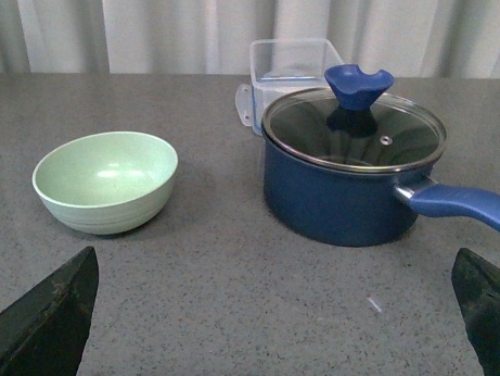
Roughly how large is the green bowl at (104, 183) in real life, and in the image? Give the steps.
Real span ≈ 12.5 cm
Edge pixels: (33, 183), (172, 183)
Span in pixels = 172 − 33 = 139 px
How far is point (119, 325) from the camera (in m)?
0.321
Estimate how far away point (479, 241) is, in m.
0.398
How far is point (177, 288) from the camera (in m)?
0.352
